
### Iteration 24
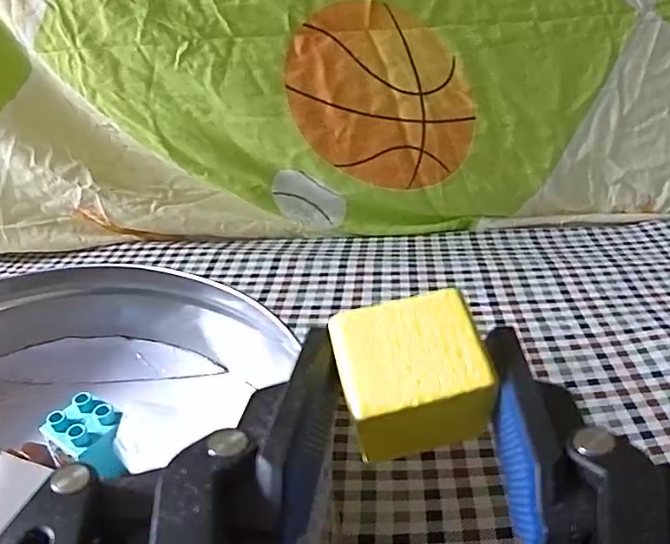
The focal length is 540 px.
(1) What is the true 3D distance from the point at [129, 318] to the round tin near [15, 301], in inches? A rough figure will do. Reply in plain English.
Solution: About 3 inches, straight-line.
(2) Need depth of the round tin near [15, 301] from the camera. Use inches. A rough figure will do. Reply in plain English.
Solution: It's about 11 inches away.
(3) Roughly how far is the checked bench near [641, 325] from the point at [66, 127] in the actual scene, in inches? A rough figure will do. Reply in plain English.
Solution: 20 inches
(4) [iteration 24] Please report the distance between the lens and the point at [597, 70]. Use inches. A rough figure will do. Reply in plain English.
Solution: Estimated at 15 inches.

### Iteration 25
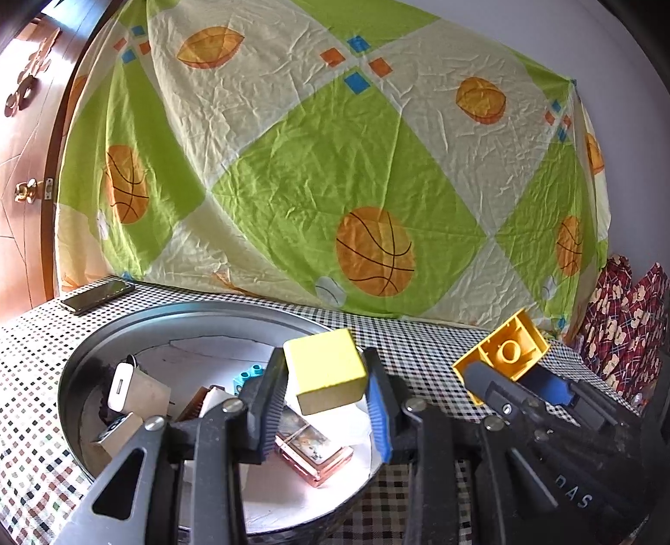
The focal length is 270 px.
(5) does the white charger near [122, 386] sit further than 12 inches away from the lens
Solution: No.

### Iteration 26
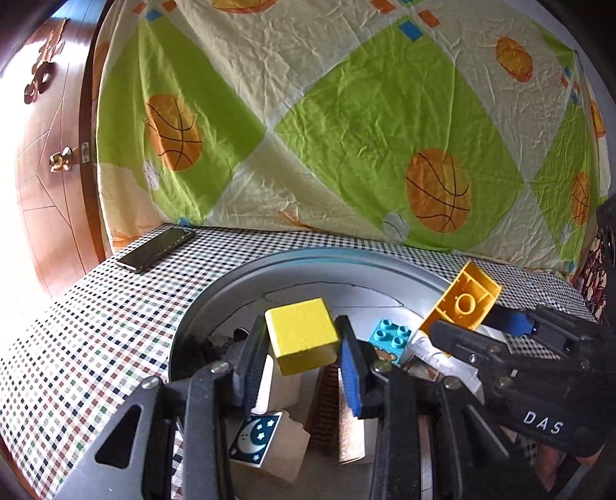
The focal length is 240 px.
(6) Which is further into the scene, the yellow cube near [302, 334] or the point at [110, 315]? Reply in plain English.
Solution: That's the point at [110, 315].
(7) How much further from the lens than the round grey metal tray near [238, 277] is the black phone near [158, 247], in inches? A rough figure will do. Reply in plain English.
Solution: Just about 5 inches.
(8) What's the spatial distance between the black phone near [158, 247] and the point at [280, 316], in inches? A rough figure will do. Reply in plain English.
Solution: Just about 14 inches.
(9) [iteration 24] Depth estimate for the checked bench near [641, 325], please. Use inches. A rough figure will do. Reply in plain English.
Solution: 12 inches or so.
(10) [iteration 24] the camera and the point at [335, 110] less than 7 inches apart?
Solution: No.
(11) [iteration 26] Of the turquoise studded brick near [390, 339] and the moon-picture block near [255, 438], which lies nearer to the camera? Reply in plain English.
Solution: The moon-picture block, I think.
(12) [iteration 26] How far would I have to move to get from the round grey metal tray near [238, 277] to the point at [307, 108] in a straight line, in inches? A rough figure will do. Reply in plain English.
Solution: Approximately 11 inches.
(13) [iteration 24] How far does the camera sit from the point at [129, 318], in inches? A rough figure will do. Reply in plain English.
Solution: That's 12 inches.
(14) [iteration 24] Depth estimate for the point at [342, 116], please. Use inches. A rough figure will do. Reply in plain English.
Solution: It's roughly 16 inches from the lens.
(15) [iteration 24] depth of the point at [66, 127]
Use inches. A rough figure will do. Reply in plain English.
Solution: 17 inches or so.
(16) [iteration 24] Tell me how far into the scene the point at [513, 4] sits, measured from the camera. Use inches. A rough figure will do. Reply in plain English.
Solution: It's 14 inches away.
